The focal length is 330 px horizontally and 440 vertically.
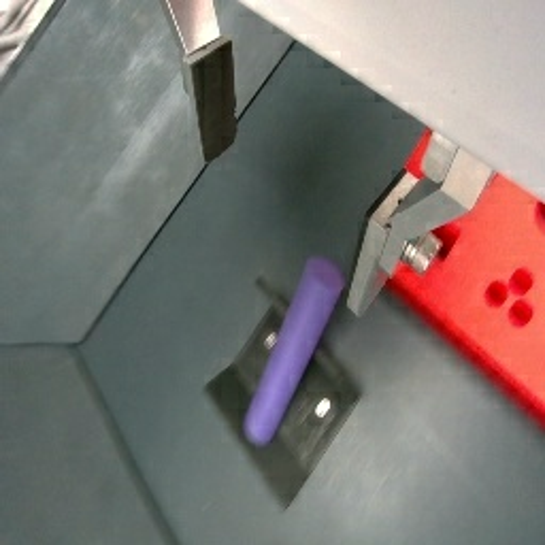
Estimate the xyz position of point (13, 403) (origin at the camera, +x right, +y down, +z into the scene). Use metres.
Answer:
(-0.297, 0.116, 0.386)

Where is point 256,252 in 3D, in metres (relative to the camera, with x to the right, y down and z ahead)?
(-0.012, -0.018, 0.400)

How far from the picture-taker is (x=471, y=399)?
309mm

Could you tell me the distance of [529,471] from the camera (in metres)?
0.287

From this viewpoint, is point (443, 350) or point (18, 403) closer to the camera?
point (443, 350)

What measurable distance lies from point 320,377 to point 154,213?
10.27 inches

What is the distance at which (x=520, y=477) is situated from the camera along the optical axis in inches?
11.32

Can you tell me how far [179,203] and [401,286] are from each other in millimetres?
290

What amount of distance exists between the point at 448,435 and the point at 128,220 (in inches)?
15.83

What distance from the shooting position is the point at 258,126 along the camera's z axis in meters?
0.434

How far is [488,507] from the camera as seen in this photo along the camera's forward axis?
29.0 cm

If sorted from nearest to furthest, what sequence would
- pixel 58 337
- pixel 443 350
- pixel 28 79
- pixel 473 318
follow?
pixel 473 318
pixel 443 350
pixel 28 79
pixel 58 337

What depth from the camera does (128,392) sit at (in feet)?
1.354

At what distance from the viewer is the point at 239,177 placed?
42.7 cm

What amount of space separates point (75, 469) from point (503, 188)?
482 mm

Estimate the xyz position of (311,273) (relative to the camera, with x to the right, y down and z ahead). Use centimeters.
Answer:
(3.5, 0.1, 25.6)

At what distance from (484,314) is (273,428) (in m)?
0.200

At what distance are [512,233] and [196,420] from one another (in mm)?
343

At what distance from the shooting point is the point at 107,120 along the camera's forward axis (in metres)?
0.399

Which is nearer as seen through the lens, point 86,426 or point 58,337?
point 86,426

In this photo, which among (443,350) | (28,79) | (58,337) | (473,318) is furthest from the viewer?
(58,337)

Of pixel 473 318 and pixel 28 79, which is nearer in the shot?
pixel 473 318

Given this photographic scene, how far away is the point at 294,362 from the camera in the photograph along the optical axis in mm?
280
